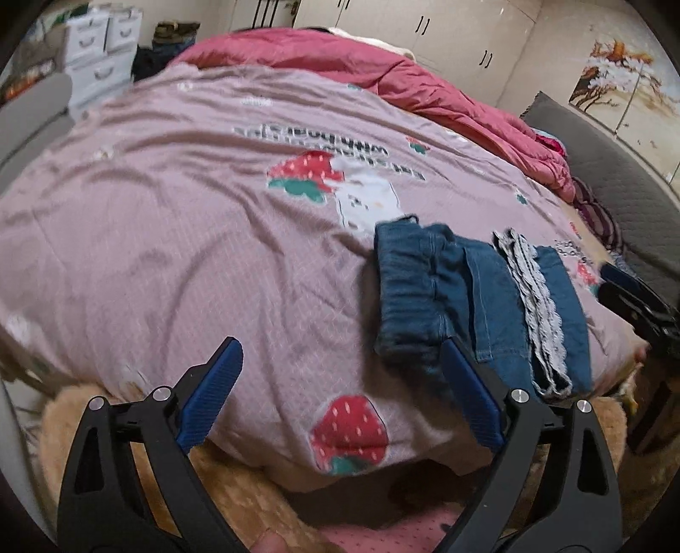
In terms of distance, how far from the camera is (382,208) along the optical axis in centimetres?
25.9

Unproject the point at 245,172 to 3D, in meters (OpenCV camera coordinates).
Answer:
(-0.096, -0.102, 0.243)

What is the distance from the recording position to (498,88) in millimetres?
2039

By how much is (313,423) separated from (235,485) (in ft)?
0.268

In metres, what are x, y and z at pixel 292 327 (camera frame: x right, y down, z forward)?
(-0.029, 0.035, 0.159)

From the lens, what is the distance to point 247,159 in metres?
0.257

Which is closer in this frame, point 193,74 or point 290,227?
point 290,227

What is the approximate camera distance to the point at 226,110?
12.03 inches

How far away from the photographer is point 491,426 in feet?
0.197

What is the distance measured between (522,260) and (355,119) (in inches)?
15.01

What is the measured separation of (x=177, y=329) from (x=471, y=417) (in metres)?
0.155

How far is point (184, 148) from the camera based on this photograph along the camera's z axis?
0.232 metres

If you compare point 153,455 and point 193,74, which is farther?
point 193,74

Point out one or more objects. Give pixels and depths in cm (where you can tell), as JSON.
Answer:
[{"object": "tan shaggy rug", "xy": [238, 481], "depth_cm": 12.8}, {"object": "pink strawberry bedspread", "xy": [191, 238], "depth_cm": 16.3}, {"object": "grey headboard", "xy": [616, 179]}]

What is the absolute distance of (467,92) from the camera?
7.123 ft

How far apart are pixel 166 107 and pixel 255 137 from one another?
173 mm

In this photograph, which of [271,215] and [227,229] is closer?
[227,229]

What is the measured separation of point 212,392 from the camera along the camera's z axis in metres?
0.080
